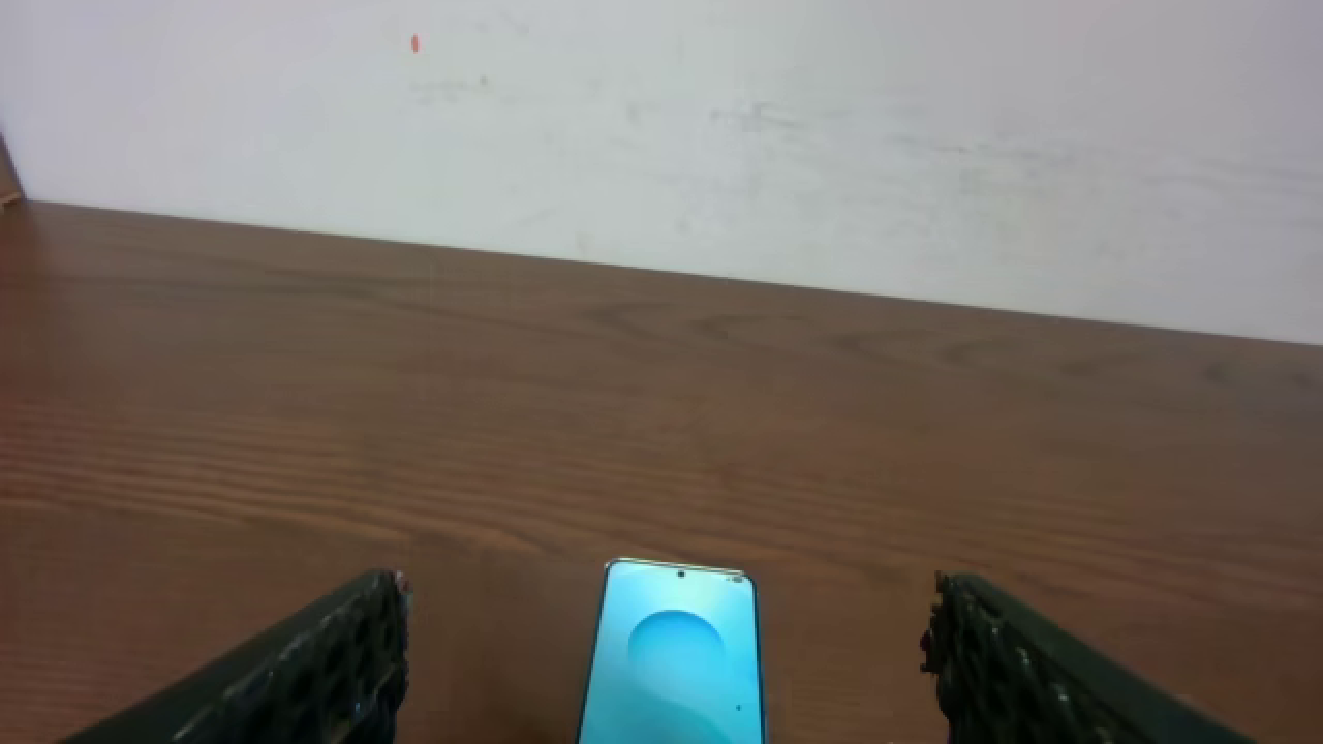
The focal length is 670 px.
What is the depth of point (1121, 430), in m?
0.48
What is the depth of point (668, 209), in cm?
59.8
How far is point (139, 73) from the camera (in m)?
0.54
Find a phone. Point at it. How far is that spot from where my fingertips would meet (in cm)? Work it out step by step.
Where the fingertips would meet: at (660, 610), depth ≈ 9.5 cm
Phone: at (672, 693), depth ≈ 25.9 cm
Ahead = object depth − fingertip depth = 25.9 − 9.5 = 16.4 cm
Right of the fingertips ≈ 0.3 cm
Down from the fingertips ≈ 9.0 cm
Total distance = √(ahead² + right² + down²) = √(16.4² + 0.3² + 9.0²) = 18.7 cm
